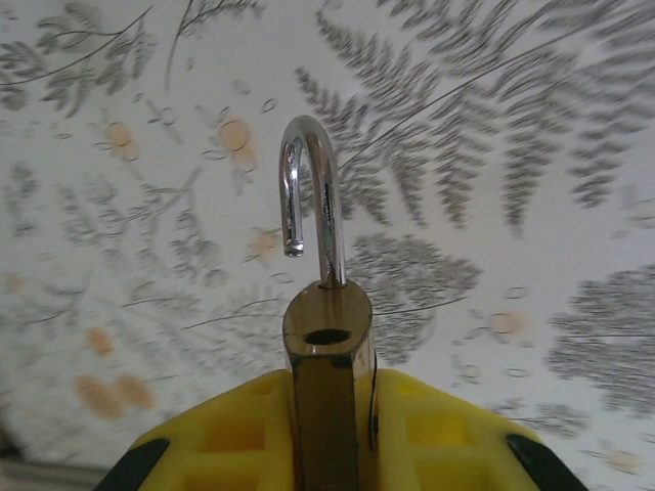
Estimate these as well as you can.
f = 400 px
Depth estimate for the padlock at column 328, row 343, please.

Around 6.6 cm.

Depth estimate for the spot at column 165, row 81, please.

Around 15.3 cm.

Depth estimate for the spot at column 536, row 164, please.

Around 12.0 cm.

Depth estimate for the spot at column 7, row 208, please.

Around 21.8 cm.

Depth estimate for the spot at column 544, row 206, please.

Around 12.4 cm.

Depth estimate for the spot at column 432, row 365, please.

Around 16.3 cm.

